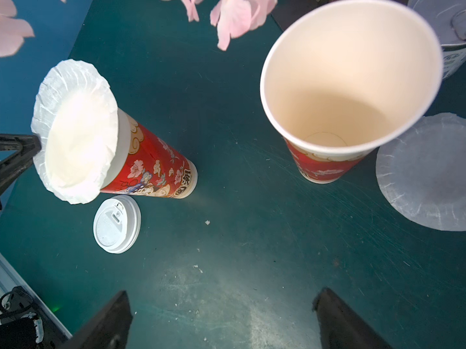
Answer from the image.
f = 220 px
Could you estimate how far the cup at (352, 70) is from the fingertips of the gripper? In cm, please. Format: JSON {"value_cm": 16.7}
How far must the jaws travel forward to reach the level of the lid at (118, 216)? In cm, please. Format: JSON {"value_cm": 23.5}
Left or right: where is the lid at (118, 216) relative to the jaws? Format: JSON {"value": "left"}
